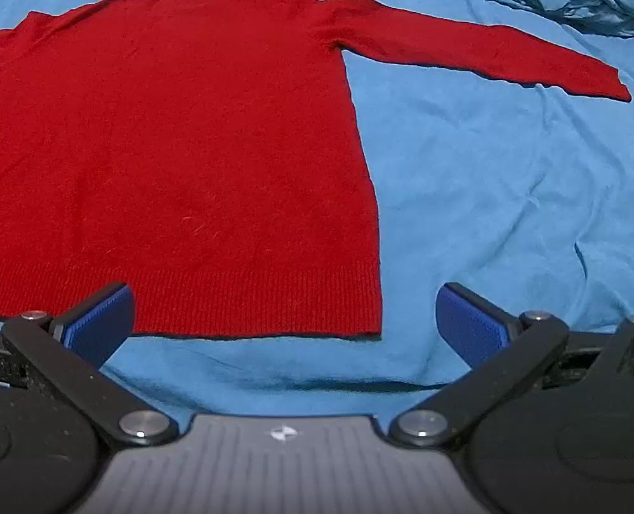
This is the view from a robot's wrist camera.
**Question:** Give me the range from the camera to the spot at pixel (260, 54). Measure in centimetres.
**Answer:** 56.0 centimetres

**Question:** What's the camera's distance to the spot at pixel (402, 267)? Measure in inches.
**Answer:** 15.0 inches

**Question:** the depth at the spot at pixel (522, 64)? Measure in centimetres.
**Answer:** 56.8 centimetres

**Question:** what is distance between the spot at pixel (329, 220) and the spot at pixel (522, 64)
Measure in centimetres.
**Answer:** 39.2 centimetres

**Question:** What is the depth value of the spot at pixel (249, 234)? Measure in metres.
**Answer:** 0.390 metres

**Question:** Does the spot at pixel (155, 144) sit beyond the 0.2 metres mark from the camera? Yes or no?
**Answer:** yes

